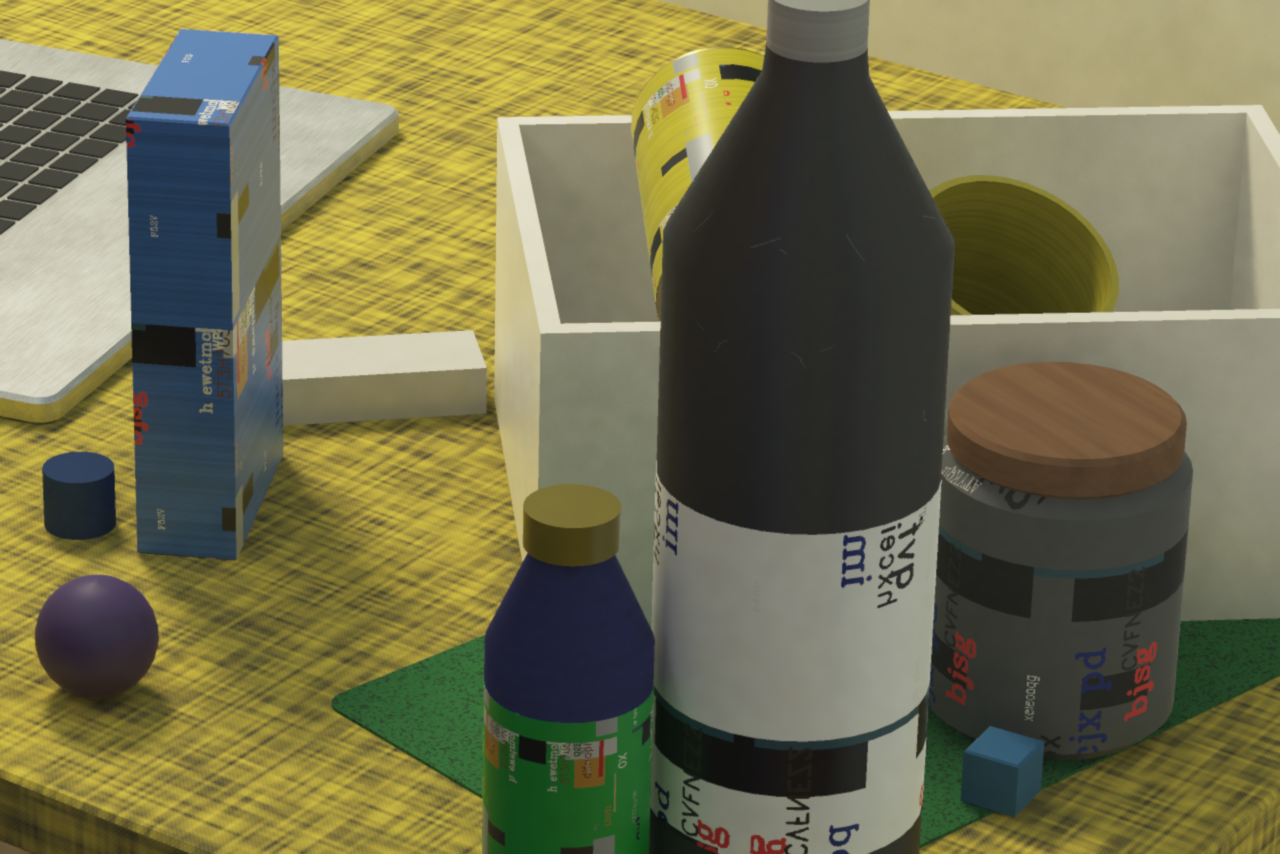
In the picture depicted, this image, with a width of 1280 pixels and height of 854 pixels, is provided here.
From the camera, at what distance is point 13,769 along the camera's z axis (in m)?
1.543

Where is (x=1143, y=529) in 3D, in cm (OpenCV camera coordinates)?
(16.8, 3.4, 152.6)

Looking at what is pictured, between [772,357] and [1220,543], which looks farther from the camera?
[1220,543]

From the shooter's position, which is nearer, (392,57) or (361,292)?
(361,292)

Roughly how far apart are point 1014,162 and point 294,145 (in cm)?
38.0

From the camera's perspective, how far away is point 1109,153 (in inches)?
70.26

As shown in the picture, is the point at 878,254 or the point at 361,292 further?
the point at 361,292

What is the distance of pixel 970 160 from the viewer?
178.0 cm

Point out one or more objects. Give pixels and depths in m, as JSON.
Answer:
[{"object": "jar", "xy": [1060, 557], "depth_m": 1.522}, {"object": "box", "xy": [206, 292], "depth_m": 1.638}]

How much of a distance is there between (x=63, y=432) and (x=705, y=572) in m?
0.463

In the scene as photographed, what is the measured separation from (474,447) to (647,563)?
0.558 feet

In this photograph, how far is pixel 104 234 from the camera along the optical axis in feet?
6.310

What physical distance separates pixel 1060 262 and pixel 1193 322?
0.377 feet

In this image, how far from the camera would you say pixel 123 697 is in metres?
1.590

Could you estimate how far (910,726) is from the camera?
1.422m

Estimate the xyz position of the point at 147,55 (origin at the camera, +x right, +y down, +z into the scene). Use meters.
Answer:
(-0.231, -0.174, 2.144)

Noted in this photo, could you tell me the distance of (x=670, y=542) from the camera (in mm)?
1398

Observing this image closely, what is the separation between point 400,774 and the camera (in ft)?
5.074
